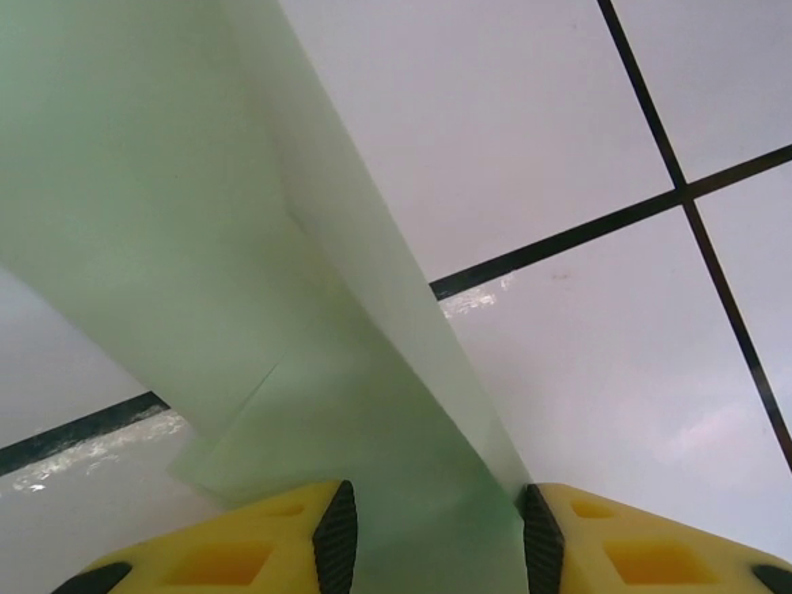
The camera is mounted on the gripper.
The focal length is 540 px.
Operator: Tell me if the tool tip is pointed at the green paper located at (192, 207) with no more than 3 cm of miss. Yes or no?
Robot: no
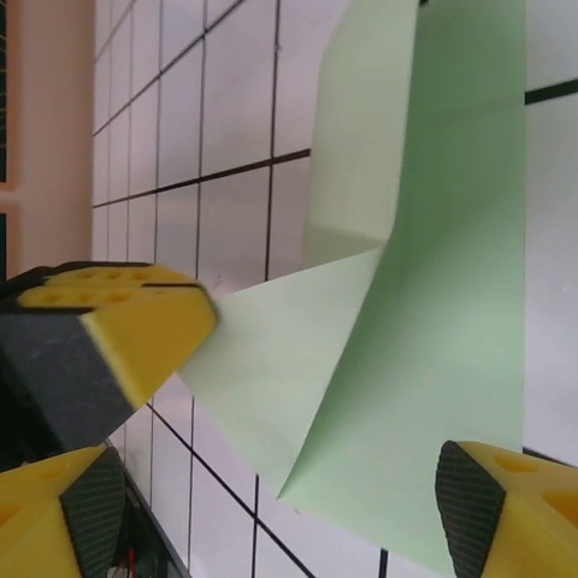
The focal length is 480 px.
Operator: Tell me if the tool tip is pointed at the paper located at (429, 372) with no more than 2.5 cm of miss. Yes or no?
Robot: no
